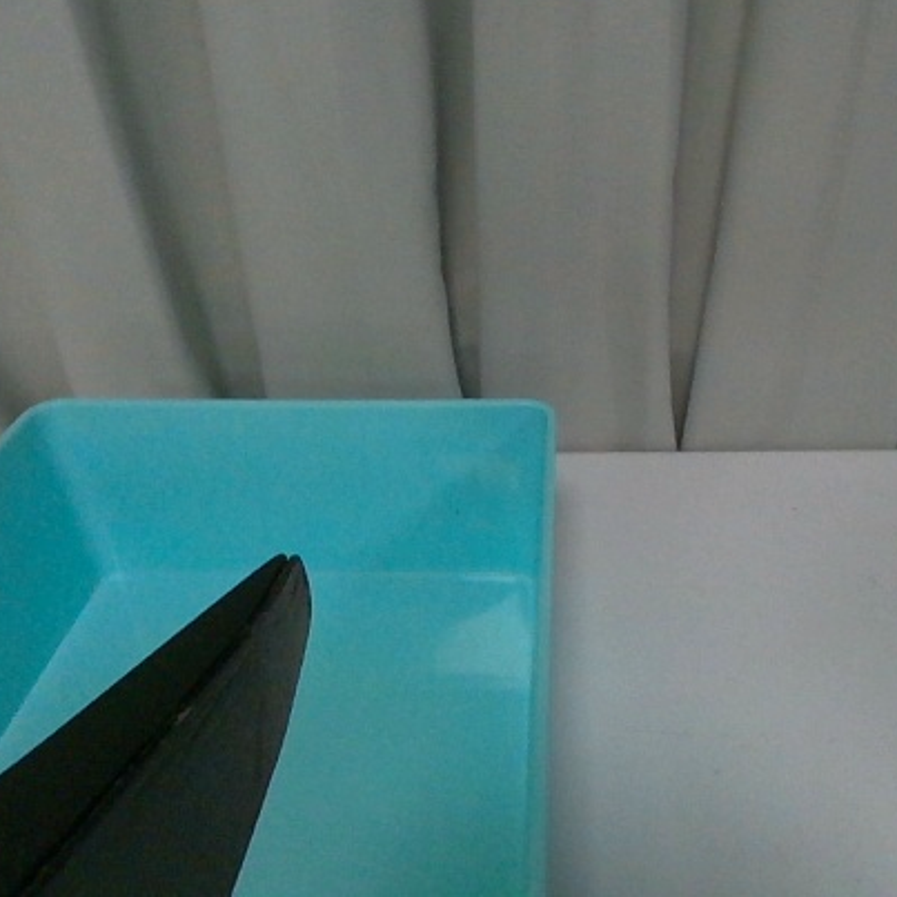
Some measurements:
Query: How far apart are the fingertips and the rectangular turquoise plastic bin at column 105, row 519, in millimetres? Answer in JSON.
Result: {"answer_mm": 410}
